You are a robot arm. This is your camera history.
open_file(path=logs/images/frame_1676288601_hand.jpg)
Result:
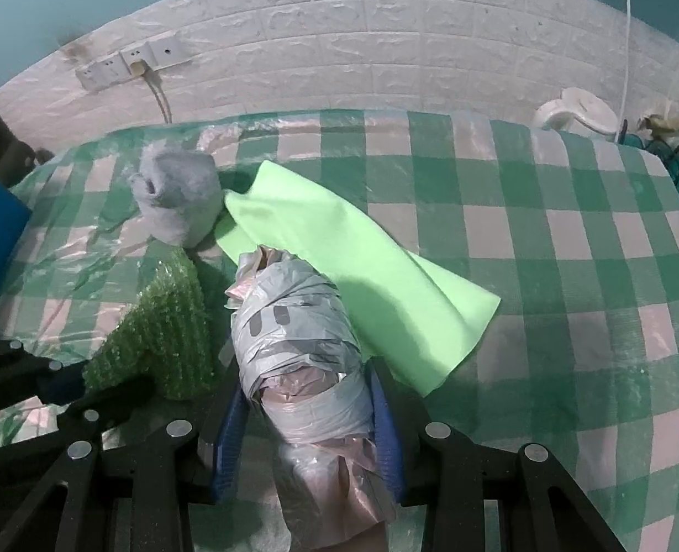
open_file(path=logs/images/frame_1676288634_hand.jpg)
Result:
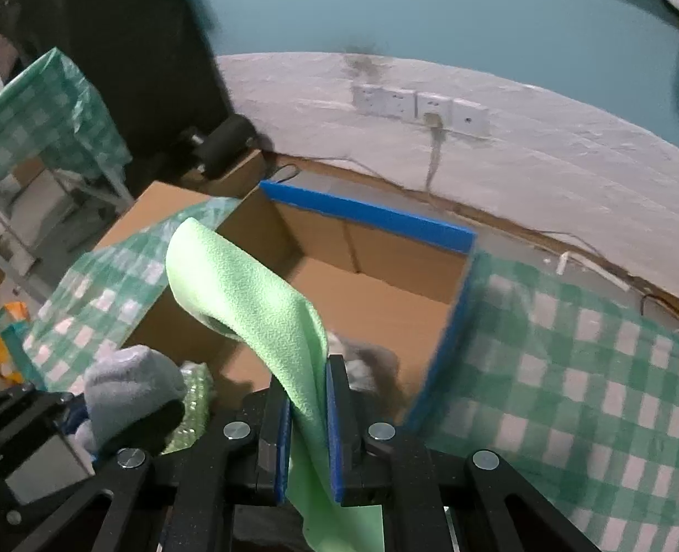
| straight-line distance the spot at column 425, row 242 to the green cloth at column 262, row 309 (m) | 0.20 |
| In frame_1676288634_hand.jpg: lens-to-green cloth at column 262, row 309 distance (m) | 0.11 |
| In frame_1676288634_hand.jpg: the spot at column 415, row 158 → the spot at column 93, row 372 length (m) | 0.87 |
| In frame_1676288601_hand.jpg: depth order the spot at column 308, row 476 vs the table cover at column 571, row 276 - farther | table cover at column 571, row 276 |
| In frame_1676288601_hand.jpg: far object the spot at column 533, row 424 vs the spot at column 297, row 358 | spot at column 533, row 424 |
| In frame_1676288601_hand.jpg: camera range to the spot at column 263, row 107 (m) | 0.70 |
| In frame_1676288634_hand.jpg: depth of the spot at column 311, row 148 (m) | 1.03 |
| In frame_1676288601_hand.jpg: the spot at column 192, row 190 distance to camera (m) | 0.18 |
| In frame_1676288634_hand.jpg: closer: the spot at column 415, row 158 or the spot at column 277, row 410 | spot at column 277, row 410 |
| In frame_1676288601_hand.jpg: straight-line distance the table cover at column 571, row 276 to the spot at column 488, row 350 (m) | 0.08 |
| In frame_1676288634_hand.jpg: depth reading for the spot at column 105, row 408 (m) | 0.12 |
